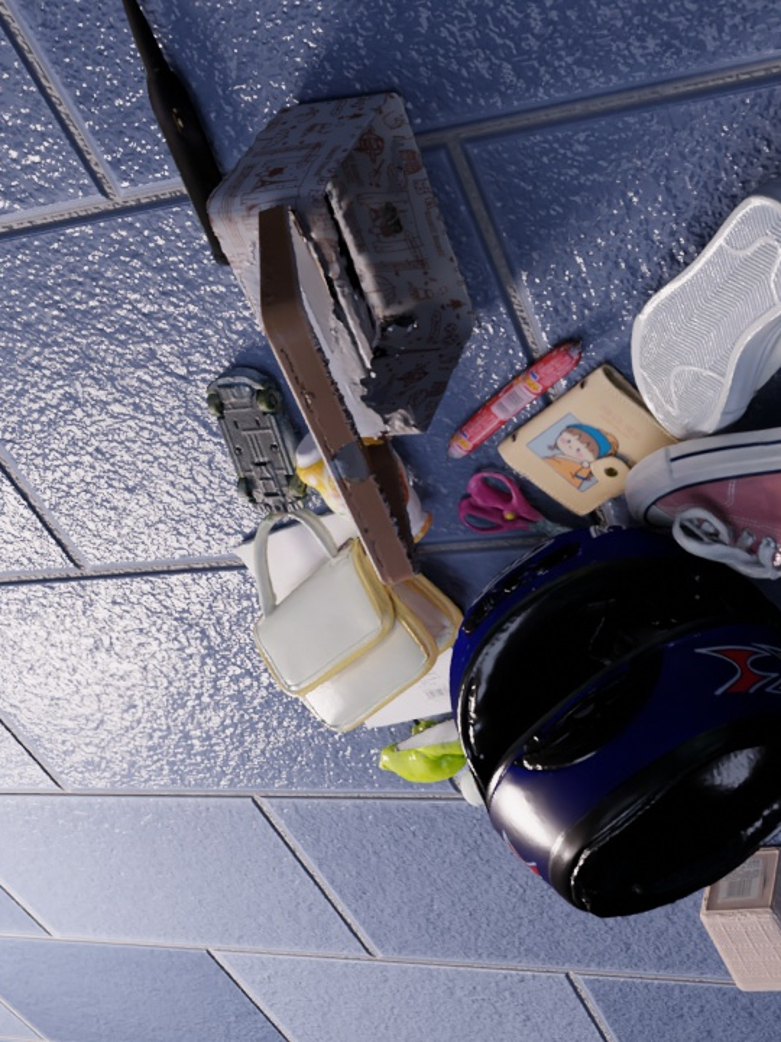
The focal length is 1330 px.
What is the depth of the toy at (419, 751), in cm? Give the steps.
Endpoints: (379, 755), (464, 755)
Real size ≈ 7.9 cm
Size in pixels = 464 - 379 = 85 px
Depth = focal length · real size / size in pixels = 1330 · 7.9 / 85 = 123.6 cm
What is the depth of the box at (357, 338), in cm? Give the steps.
Endpoints: (261, 130), (410, 574)
Real size ≈ 26.4 cm
Size in pixels = √((410 - 261)² + (574 - 130)²) = 468 px
Depth = focal length · real size / size in pixels = 1330 · 26.4 / 468 = 75.0 cm
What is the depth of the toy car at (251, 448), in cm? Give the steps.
Endpoints: (232, 366), (284, 512)
Real size ≈ 11.5 cm
Size in pixels = √((284 - 232)² + (512 - 366)²) = 155 px
Depth = focal length · real size / size in pixels = 1330 · 11.5 / 155 = 98.7 cm
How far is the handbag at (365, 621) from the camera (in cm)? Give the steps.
Endpoints: (326, 518), (327, 726)
Real size ≈ 16.7 cm
Size in pixels = √((327 - 326)² + (726 - 518)²) = 208 px
Depth = focal length · real size / size in pixels = 1330 · 16.7 / 208 = 106.8 cm
